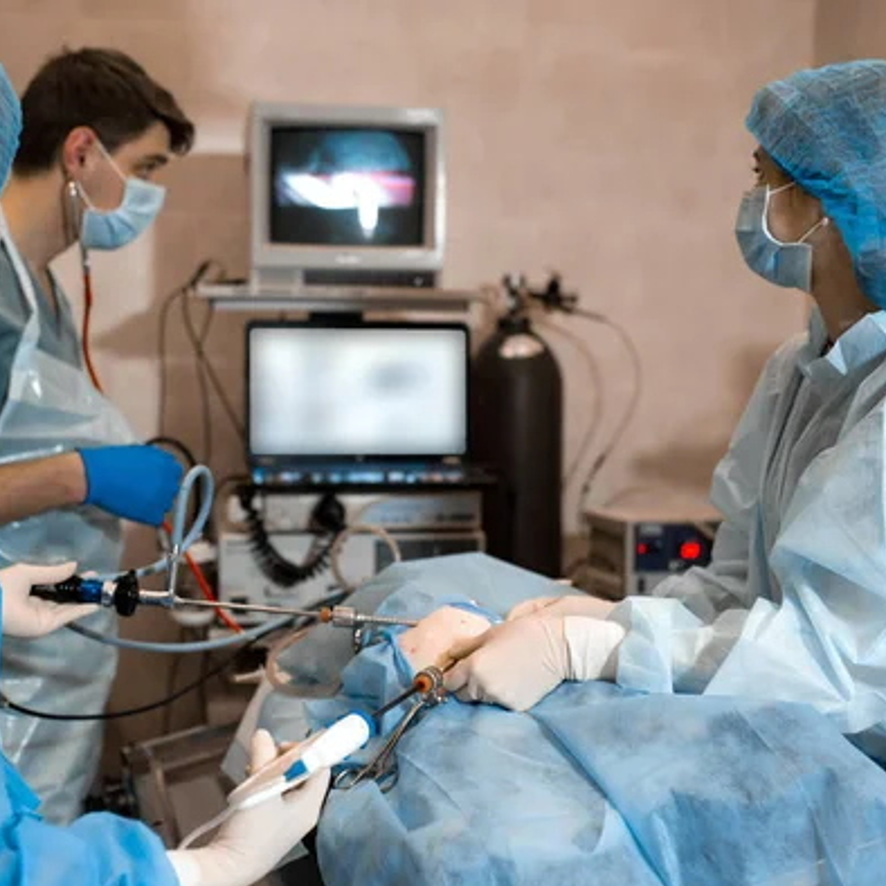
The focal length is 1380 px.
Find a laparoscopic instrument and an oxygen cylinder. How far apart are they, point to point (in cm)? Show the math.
Laparoscopic instrument: pixel (165, 599), depth ≈ 144.2 cm
Oxygen cylinder: pixel (520, 444), depth ≈ 250.1 cm
Gap in the image plane ≈ 50.9 cm
Depth gap = 250.1 - 144.2 = 105.9 cm
Straight-line distance = sqrt(gap in the image plane^2 + depth gap^2) = sqrt(50.9^2 + 105.9^2) = 117.5 cm
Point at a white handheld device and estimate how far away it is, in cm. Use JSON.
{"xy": [304, 761], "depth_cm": 111.2}
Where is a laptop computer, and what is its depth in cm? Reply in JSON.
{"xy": [358, 405], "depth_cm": 238.7}
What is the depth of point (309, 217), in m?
2.371
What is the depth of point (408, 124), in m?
2.356
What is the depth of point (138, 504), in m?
1.799
